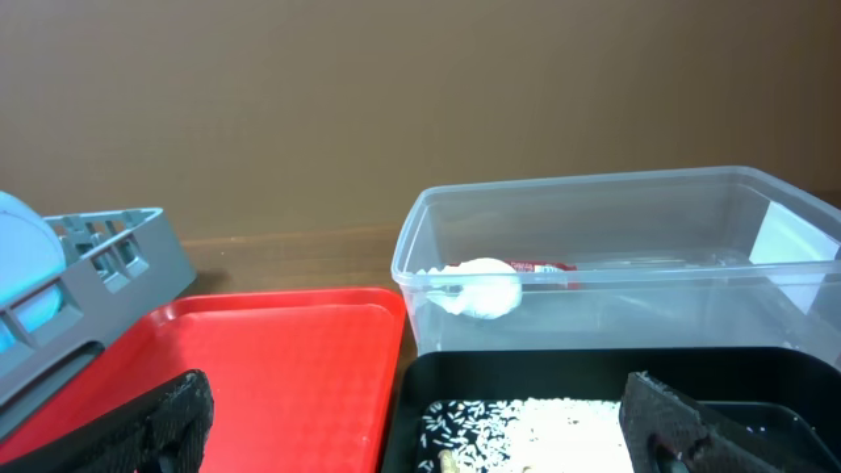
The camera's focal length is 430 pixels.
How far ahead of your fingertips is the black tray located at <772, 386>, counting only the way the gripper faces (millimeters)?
142 millimeters.
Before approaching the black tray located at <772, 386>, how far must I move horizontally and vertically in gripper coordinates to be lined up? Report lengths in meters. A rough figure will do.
Right 0.23 meters, down 0.14 meters.
